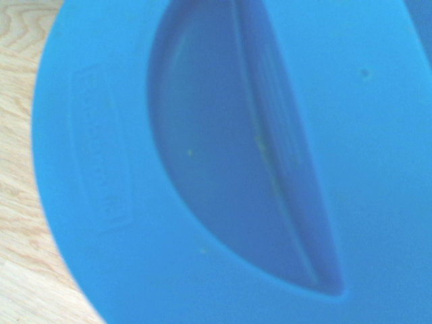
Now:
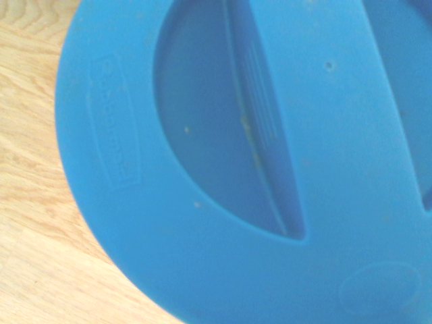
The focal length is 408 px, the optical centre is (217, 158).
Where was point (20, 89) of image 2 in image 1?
[3, 111]
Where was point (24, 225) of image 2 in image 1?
[6, 257]
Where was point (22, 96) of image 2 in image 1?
[5, 119]
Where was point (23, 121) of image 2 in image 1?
[6, 146]
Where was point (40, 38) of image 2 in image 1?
[25, 56]
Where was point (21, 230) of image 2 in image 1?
[2, 263]
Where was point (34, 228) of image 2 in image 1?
[16, 261]
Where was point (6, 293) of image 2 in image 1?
out of view
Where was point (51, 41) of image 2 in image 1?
[36, 59]
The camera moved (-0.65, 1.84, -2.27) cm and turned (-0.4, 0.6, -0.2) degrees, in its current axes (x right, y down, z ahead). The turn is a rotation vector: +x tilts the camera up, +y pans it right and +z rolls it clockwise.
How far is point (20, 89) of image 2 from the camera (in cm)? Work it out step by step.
Same point in image 1: (3, 111)
Lens distortion: small
Without the rotation = (3, 111) rotated by (0.4, -0.6, 0.2) degrees = (-2, 107)
Disparity in x = -2 - 20 = -22 px
Pixels from centre = -2 - 217 = -219 px
Depth = (focal length * move right - pixels from centre * move ahead) / disparity = (408 * (-0.65) - (-219) * (-2.27)) / (-22) = (-265.2 - 497.13) / (-22) = -762.33 / (-22) = 34.7 cm
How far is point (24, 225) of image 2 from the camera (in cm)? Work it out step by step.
Same point in image 1: (6, 257)
Lens distortion: small
Without the rotation = (6, 257) rotated by (0.4, -0.6, 0.2) degrees = (1, 254)
Disparity in y = 254 - 225 = 29 px
Pixels from centre = 254 - 158 = 96 px
Depth = (focal length * move down - pixels from centre * move ahead) / disparity = (408 * 1.84 - 96 * (-2.27)) / 29 = (750.72 - (-217.92)) / 29 = 968.64 / 29 = 33.4 cm
